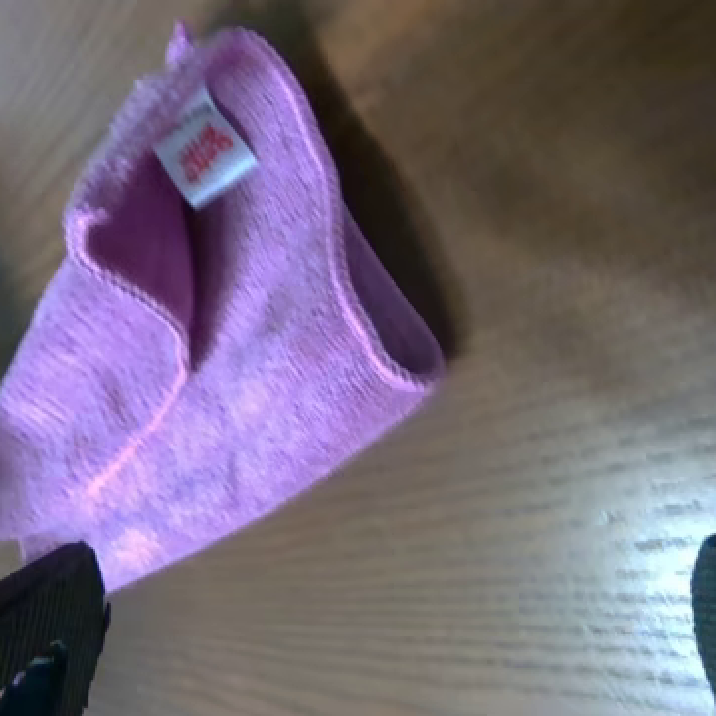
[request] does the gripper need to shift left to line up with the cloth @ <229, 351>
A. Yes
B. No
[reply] A
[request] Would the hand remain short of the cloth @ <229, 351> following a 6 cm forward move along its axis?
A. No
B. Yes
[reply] B
